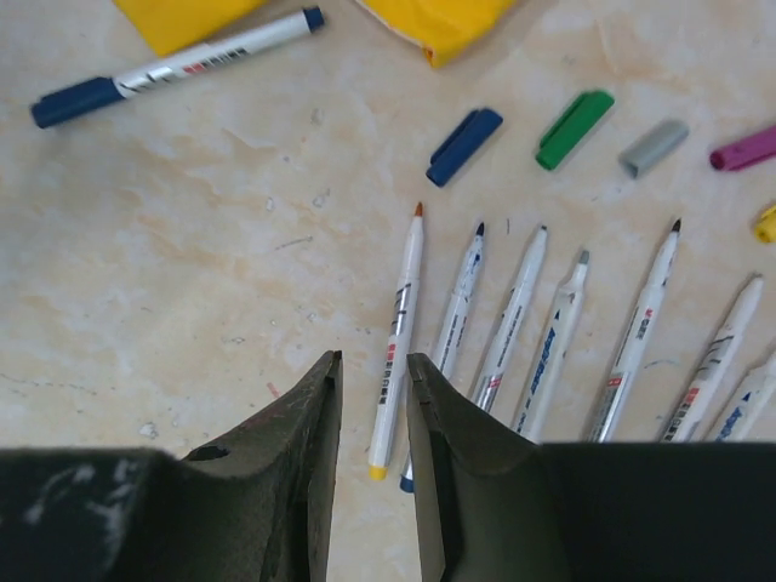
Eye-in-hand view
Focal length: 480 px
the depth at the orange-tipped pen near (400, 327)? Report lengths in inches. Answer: 8.9in.
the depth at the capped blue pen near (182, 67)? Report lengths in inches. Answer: 8.5in.
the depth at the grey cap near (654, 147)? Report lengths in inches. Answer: 8.6in.
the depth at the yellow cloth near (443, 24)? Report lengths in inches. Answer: 7.9in.
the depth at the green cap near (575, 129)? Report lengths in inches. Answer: 8.6in.
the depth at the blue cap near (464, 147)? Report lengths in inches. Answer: 8.6in.
